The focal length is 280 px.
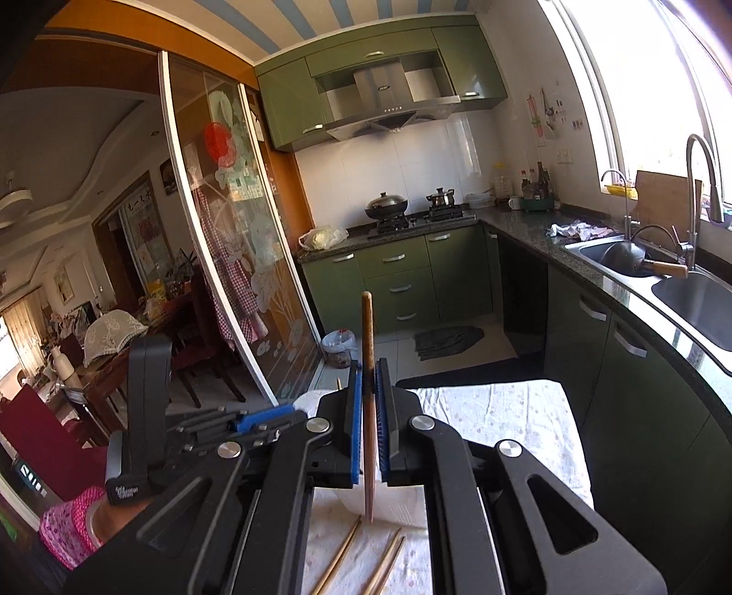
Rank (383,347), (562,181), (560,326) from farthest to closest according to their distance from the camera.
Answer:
(383,347) → (562,181) → (560,326)

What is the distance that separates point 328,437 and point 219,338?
1901mm

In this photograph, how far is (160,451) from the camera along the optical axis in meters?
0.121

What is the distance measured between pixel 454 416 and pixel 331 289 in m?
1.607

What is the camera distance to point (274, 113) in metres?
1.667

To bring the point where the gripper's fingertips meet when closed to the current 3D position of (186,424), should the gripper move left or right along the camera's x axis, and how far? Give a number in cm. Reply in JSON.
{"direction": "left", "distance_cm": 15.3}

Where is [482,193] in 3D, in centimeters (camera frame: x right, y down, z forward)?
(98.9, -90.4, 207.0)

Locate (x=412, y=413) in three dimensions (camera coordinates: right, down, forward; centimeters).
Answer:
(1.7, 3.9, 9.2)

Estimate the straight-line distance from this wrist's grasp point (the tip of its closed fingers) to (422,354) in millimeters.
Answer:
1824

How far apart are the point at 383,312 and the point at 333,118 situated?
5.294ft

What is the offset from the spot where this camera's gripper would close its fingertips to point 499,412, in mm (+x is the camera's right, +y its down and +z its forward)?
(246, 164, 315)

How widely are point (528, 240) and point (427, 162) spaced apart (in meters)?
1.372

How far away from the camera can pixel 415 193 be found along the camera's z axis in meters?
2.172

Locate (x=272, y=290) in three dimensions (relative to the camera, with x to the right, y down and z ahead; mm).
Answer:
(-531, -67, 1586)

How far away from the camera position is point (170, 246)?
8.781ft

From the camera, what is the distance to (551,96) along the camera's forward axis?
1018 millimetres

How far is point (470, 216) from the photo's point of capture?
175.1cm

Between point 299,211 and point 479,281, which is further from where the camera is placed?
point 299,211

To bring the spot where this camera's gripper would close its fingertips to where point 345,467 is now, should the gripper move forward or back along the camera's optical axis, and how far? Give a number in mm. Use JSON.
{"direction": "back", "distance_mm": 61}

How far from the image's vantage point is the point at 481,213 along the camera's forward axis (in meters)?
1.801

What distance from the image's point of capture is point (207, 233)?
1093 millimetres

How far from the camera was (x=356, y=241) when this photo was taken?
191.8 centimetres

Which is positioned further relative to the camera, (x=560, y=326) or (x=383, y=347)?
(x=383, y=347)

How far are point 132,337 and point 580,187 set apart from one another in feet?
9.721

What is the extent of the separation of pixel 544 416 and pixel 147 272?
4.097m

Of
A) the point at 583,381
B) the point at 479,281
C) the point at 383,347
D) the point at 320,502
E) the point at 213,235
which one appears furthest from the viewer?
the point at 383,347

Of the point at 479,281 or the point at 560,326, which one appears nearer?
the point at 560,326
